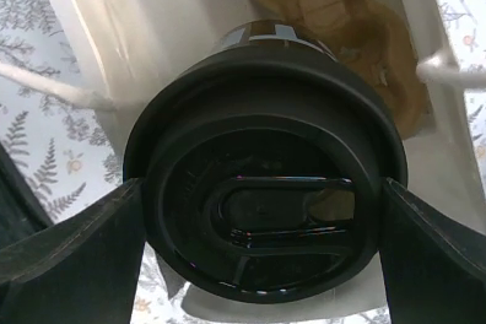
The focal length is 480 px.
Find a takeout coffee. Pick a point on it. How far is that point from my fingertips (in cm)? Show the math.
Where the fingertips would meet: at (262, 190), depth ≈ 14.9 cm
Takeout coffee: at (266, 246), depth ≈ 14.2 cm
Ahead = object depth - fingertip depth = 14.2 - 14.9 = -0.7 cm
Right of the fingertips ≈ 0.1 cm
Down from the fingertips ≈ 1.5 cm
Total distance = √(ahead² + right² + down²) = √((-0.7)² + 0.1² + 1.5²) = 1.7 cm
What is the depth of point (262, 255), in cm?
14.3
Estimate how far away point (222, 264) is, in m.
0.15
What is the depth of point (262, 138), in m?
0.13
